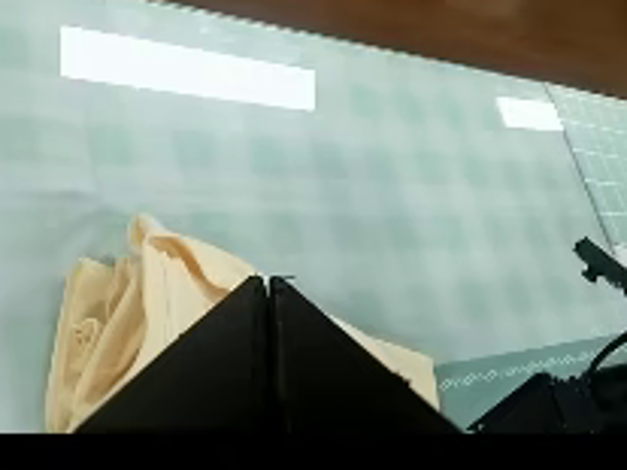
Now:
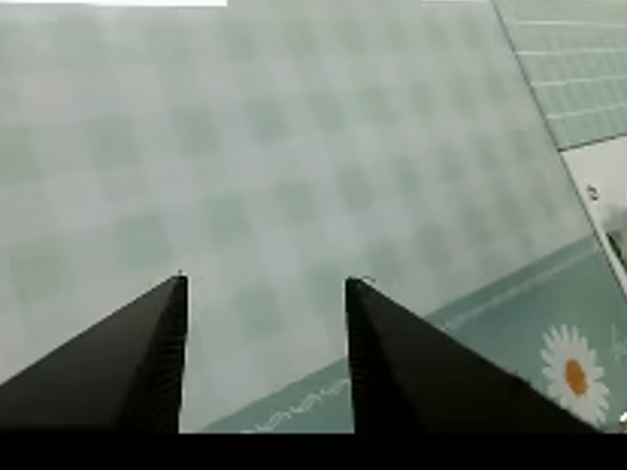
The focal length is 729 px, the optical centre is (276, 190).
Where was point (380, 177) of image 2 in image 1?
[426, 230]
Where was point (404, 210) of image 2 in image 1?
[446, 263]
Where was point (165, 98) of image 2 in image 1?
[243, 129]
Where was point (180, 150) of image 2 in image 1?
[250, 171]
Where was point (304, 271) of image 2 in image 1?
[345, 293]
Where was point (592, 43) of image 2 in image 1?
out of view
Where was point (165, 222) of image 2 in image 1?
[229, 226]
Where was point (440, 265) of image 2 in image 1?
[476, 319]
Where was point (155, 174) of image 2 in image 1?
[227, 186]
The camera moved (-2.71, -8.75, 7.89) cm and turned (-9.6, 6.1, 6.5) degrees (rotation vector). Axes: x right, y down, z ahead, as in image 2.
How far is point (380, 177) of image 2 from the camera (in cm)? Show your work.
In image 1: (426, 230)
Lens distortion: small
With the camera's turn undone = (426, 230) rotated by (9.6, -6.1, -6.5) degrees = (344, 95)
Shift in y = 95 - 177 = -82 px
Pixels from centre = 95 - 190 = -95 px
Depth = (focal length · move down - pixels from centre · move ahead) / shift = (729 · (-8.75) - (-95) · 7.89) / (-82) = (-6378.75 - (-749.55)) / (-82) = -5629.2 / (-82) = 68.6 cm
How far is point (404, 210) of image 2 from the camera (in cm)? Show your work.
In image 1: (446, 263)
Lens distortion: small
With the camera's turn undone = (446, 263) rotated by (9.6, -6.1, -6.5) degrees = (366, 125)
Shift in y = 125 - 210 = -85 px
Pixels from centre = 125 - 190 = -65 px
Depth = (focal length · move down - pixels from centre · move ahead) / shift = (729 · (-8.75) - (-65) · 7.89) / (-85) = (-6378.75 - (-512.85)) / (-85) = -5865.9 / (-85) = 69.0 cm
